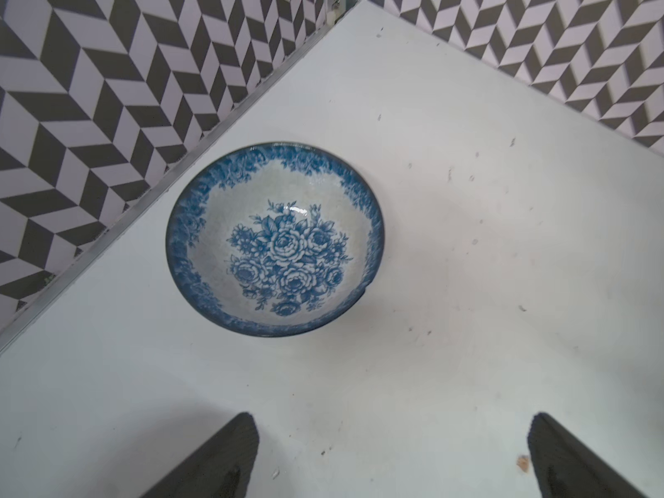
The gap between the jaw tips and the blue flowered bowl at (275,238) is about 18.4 centimeters.
